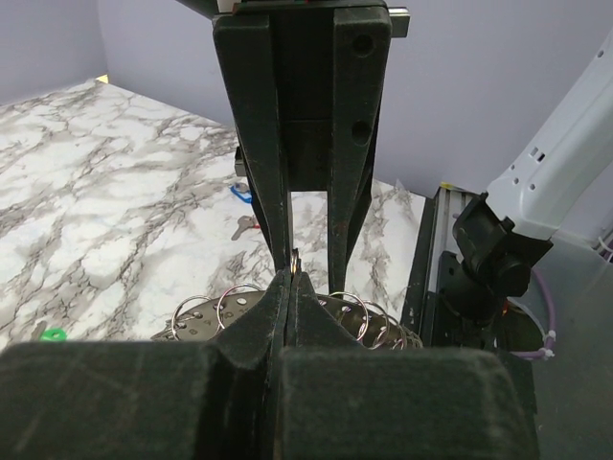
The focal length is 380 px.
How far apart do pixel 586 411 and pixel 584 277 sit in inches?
10.28

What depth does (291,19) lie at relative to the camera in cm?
14.1

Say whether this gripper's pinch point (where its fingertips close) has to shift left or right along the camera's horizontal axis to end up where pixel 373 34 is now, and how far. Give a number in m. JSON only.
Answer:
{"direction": "right", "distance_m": 0.029}

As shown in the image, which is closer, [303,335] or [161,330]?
[303,335]

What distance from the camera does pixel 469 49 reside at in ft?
1.88

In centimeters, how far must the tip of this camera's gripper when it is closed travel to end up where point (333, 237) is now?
2.8

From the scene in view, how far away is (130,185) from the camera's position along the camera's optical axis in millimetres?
528

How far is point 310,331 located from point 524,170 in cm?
34.2

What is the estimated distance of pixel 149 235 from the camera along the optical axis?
46.1 cm

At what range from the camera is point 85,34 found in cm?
73.1

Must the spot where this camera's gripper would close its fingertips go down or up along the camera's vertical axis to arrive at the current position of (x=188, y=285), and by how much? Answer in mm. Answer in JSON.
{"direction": "down", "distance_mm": 37}

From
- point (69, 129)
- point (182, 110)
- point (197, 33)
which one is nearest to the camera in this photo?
point (69, 129)

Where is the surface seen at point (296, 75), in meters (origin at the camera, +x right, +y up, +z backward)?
(-0.005, 0.067, -0.158)

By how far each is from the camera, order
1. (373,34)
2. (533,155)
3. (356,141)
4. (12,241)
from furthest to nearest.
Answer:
(12,241), (533,155), (356,141), (373,34)

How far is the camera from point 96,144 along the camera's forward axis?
589 mm

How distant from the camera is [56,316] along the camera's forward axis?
0.35m

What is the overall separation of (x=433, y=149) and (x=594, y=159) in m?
0.38

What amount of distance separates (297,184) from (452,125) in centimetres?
53.0

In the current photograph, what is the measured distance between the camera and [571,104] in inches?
12.45

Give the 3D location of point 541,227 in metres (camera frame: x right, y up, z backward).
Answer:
(0.220, 0.007, -0.351)

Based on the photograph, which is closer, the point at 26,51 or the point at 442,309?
the point at 442,309

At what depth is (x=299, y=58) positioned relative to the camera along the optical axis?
153 mm

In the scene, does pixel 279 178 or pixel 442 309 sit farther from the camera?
pixel 442 309

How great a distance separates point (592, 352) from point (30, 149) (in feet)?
2.67

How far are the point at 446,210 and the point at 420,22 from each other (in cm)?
30.4

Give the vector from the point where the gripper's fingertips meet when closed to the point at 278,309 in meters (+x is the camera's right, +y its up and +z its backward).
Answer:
(-0.002, -0.002, 0.046)

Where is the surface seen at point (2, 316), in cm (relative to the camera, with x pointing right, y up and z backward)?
(-28.4, -7.6, -34.3)
